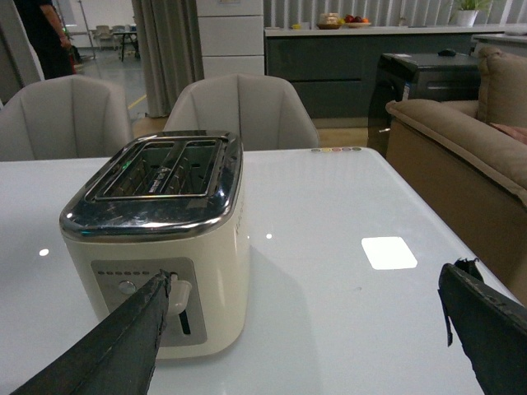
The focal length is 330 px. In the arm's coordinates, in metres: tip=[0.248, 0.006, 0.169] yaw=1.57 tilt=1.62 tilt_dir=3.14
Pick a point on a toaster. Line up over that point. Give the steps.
Toaster: pixel (165, 239)
Going straight down, the gripper lands: below the picture
Offset right in the picture ≈ -0.087 m
Offset up in the picture ≈ 0.134 m
Picture right, in the arm's axes = (cos(yaw), sin(yaw)) = (cos(1.57), sin(1.57)) = (0.001, 1.000)
Picture up, in the arm's axes = (-sin(yaw), cos(yaw)) = (-1.000, 0.001)
Move = offset right * picture right + offset up * picture up = -0.087 * (0.001, 1.000) + 0.134 * (-1.000, 0.001) = (-0.134, -0.087) m
Goal = tip + move = (0.248, 0.006) + (-0.134, -0.087) = (0.114, -0.081) m
Distance to move = sqrt((-0.134)^2 + (-0.087)^2) = 0.160 m
Lined up before the move (within 0.02 m)? 0.160 >= 0.02, so no
